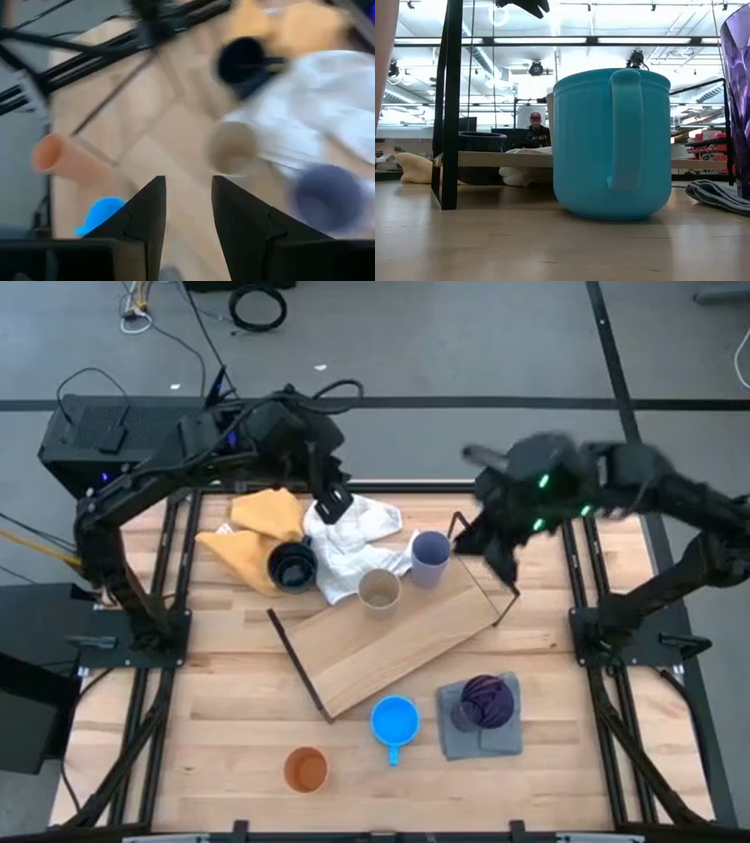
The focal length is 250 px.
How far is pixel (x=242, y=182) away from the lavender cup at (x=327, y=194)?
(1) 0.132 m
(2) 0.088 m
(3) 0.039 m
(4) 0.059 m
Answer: 1
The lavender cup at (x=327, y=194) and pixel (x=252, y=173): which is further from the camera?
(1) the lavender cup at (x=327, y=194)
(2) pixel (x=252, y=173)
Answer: 2
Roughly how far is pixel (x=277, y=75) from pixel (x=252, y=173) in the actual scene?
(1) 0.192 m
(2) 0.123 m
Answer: 1
